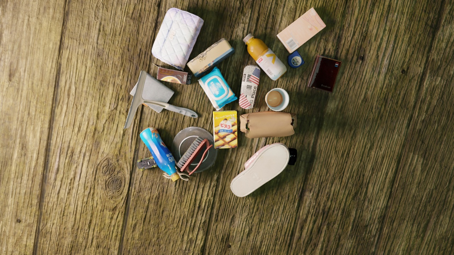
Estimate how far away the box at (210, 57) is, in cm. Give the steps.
Edges: (191, 71), (229, 43)
Actual span: about 16.8 cm
Span in the image = sqrt((229 - 191)^2 + (71 - 43)^2) = 47 px
Focal length: about 330 px
Distance = focal length * actual span / span in the image = 330 * 16.8 / 47 = 118.0 cm
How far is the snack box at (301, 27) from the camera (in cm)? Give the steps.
Edges: (283, 44), (319, 16)
Actual span: about 16.6 cm
Span in the image = sqrt((319 - 283)^2 + (44 - 16)^2) = 46 px
Distance = focal length * actual span / span in the image = 330 * 16.6 / 46 = 119.1 cm
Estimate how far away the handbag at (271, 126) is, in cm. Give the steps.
Edges: (240, 125), (295, 123)
Actual span: about 19.8 cm
Span in the image = sqrt((295 - 240)^2 + (125 - 123)^2) = 55 px
Distance = focal length * actual span / span in the image = 330 * 19.8 / 55 = 118.8 cm
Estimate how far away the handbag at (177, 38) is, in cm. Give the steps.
Edges: (188, 11), (166, 63)
Actual span: about 19.8 cm
Span in the image = sqrt((188 - 166)^2 + (63 - 11)^2) = 56 px
Distance = focal length * actual span / span in the image = 330 * 19.8 / 56 = 116.7 cm
